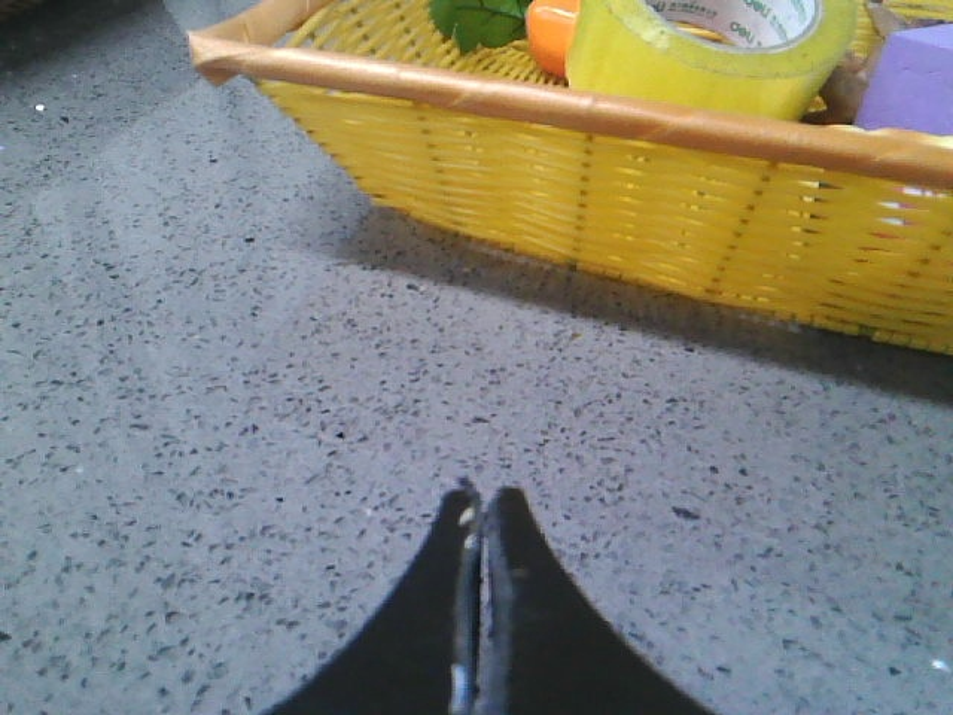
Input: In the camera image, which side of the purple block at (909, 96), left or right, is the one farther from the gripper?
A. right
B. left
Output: A
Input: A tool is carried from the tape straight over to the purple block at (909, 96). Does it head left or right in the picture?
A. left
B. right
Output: B
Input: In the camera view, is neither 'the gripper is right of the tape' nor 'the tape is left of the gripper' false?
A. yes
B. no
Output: B
